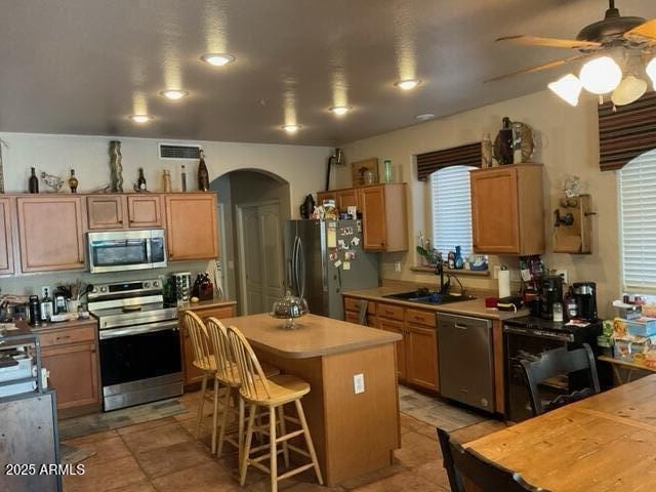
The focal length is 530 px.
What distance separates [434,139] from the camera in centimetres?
543

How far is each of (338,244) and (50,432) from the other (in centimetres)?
354

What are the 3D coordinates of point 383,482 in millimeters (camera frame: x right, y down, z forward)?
(352, 1490, 3314)

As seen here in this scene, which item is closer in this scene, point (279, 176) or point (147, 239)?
point (147, 239)

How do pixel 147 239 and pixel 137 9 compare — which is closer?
pixel 137 9

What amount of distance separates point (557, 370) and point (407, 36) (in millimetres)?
1903

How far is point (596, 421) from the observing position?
2.11 meters

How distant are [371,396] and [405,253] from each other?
2744 mm

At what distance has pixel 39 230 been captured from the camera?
486cm

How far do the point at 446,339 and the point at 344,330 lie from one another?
1.27m

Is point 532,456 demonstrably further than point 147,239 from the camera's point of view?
No

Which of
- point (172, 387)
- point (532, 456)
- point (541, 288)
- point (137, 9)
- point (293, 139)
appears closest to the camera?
point (532, 456)

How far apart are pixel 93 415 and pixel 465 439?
10.9 ft

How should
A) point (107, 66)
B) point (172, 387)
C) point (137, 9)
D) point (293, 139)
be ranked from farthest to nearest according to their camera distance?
1. point (293, 139)
2. point (172, 387)
3. point (107, 66)
4. point (137, 9)

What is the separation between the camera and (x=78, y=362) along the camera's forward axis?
476 cm

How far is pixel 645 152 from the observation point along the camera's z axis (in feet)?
12.0

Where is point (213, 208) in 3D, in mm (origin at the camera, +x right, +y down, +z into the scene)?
(-1245, -407, 5723)

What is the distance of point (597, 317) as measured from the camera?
13.1 ft

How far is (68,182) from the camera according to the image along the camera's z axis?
5195 mm

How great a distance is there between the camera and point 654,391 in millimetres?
2471

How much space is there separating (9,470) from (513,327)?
339cm

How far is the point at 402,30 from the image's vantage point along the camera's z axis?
2.79 meters

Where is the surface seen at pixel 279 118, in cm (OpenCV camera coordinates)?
(-45, -119, 489)
